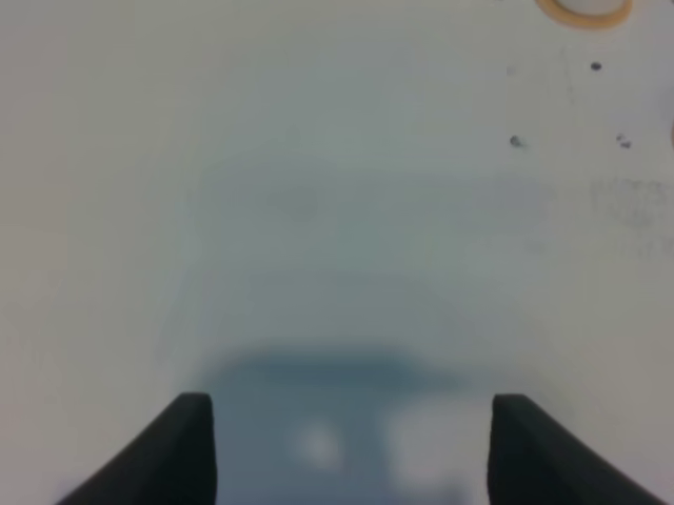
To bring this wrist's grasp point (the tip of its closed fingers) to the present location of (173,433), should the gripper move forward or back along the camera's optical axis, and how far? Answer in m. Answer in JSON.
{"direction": "back", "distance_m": 0.022}

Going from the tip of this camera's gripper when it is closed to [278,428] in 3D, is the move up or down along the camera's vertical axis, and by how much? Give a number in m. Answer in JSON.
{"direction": "down", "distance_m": 0.052}

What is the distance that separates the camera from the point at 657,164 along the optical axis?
0.413 m

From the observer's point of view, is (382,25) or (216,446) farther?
(382,25)

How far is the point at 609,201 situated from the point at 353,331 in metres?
0.184

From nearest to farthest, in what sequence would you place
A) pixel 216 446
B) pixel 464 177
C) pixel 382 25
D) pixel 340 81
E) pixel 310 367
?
pixel 216 446 → pixel 310 367 → pixel 464 177 → pixel 340 81 → pixel 382 25

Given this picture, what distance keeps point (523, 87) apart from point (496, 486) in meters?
0.372

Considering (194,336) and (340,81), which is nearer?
(194,336)

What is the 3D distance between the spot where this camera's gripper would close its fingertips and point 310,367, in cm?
20.2

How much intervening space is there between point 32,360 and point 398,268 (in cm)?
19.3

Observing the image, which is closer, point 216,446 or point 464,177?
point 216,446

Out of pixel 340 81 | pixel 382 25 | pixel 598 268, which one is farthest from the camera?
pixel 382 25

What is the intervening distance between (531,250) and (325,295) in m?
0.123

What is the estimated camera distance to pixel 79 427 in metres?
0.299

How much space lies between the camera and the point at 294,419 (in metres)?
0.308

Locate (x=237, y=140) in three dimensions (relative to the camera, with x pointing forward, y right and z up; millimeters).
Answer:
(398, -66, 72)

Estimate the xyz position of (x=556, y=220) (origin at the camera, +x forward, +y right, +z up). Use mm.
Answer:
(383, 128, 22)

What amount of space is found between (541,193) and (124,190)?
25.0cm

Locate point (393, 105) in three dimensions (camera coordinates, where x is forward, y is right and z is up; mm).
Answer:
(423, 33, 100)

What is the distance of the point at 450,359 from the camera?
33.0cm

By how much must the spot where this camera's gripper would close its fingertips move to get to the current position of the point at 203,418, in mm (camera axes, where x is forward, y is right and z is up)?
(-7, -29, 1)

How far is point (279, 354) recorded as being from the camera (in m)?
0.326

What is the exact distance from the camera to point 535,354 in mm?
335

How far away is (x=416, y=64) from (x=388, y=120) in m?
0.058

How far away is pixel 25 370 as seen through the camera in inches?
12.31

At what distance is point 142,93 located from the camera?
41.4 centimetres

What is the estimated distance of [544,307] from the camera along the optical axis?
1.150 ft
